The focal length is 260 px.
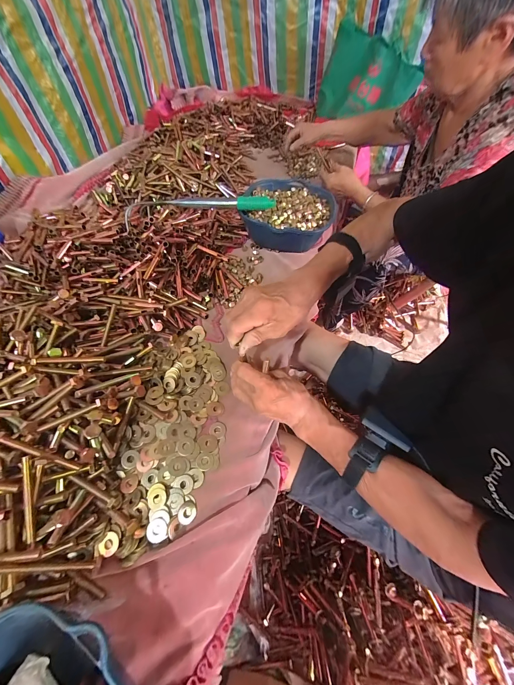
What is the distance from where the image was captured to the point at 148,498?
1.116 ft

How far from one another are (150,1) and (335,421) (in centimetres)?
177.4

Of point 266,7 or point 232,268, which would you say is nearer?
point 232,268

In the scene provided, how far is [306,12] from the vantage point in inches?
39.89

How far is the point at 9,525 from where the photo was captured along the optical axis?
0.952 ft

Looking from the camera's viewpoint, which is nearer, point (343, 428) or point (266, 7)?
point (343, 428)

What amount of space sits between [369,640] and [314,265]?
0.70 meters

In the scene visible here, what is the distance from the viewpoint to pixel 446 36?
0.48 m

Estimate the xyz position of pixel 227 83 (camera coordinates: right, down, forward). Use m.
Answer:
(-0.140, -1.252, 1.249)

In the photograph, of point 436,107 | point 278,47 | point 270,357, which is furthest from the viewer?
point 278,47

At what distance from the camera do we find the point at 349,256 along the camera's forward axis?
1.256 feet

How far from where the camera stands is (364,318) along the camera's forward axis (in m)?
1.04

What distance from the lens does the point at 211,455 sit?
38.1 cm

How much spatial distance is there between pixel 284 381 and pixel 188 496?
0.20m

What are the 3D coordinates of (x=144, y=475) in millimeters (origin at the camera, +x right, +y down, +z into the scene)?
(-158, 187, 364)

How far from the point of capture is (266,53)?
3.707 feet

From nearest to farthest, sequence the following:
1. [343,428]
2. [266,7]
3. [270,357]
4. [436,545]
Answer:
[436,545] < [343,428] < [270,357] < [266,7]

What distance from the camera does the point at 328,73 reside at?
1029mm

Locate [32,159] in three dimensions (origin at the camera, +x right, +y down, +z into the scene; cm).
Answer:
(-71.0, -57.8, 81.8)

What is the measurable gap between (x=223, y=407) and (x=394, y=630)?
54.2 centimetres

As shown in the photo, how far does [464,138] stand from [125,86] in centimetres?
126.4

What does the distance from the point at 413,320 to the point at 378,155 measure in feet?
2.90

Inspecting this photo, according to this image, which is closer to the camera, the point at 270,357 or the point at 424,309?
the point at 270,357
